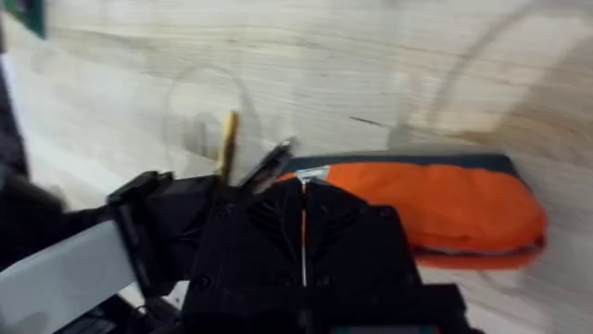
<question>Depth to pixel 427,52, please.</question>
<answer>It's 26.6 centimeters away.</answer>
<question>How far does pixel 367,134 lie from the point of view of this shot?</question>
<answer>30.9 centimeters.</answer>
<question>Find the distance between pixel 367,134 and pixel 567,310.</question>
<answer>They're about 20.2 centimeters apart.</answer>
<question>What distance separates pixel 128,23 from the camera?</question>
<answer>Somewhere near 46.2 centimeters.</answer>
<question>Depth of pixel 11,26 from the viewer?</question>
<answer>Pixel 11,26 sits about 66.3 centimeters away.</answer>
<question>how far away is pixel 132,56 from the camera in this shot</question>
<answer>I'd say 47.4 centimeters.</answer>
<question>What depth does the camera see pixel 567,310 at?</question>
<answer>Roughly 25.3 centimeters from the viewpoint.</answer>
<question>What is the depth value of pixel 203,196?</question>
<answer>Close to 27.7 centimeters.</answer>
